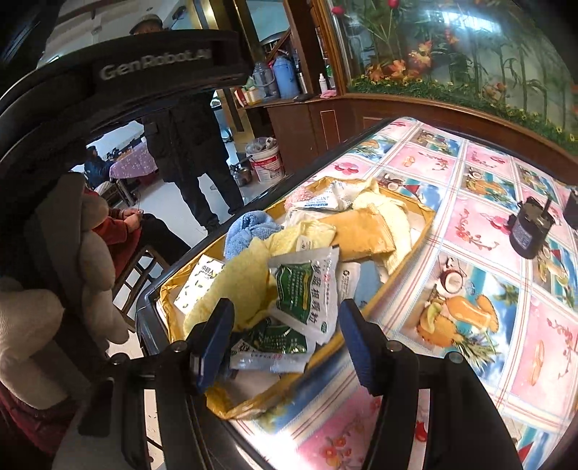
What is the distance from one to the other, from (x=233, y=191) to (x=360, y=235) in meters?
1.34

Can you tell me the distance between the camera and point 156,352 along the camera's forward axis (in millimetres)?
223

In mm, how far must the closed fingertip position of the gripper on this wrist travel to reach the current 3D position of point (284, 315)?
58

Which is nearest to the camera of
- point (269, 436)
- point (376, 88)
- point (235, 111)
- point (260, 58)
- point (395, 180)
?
point (269, 436)

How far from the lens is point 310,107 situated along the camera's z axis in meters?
1.28

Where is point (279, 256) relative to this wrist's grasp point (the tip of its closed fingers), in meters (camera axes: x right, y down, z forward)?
(-0.007, -0.027, 0.059)

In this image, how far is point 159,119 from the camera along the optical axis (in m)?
0.87

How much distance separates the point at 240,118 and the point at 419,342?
227.5cm

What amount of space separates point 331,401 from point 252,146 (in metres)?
2.01

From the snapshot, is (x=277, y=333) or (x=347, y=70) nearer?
(x=277, y=333)

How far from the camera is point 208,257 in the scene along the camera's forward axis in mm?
249

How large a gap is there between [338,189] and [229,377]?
0.768 feet

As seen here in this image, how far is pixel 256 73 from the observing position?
1345 millimetres

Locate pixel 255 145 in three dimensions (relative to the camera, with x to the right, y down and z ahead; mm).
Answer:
(-276, -896, 1845)

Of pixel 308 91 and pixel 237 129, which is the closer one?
pixel 308 91

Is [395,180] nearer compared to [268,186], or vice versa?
[395,180]

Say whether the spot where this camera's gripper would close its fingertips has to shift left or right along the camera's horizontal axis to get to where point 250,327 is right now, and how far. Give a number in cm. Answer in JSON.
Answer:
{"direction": "left", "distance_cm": 3.2}

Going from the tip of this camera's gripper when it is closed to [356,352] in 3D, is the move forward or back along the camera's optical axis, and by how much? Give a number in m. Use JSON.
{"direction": "back", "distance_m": 0.044}

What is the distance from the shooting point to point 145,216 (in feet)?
3.19

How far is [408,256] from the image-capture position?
179 mm

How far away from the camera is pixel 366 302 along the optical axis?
0.585ft

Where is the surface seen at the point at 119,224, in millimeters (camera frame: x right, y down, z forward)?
(-699, -87, 737)

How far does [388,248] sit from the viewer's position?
189 millimetres

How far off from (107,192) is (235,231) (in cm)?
374.5

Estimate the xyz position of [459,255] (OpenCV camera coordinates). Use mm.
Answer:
(209, 12, 210)

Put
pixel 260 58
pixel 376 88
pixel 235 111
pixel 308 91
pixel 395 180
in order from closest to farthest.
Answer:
pixel 395 180 < pixel 376 88 < pixel 308 91 < pixel 260 58 < pixel 235 111
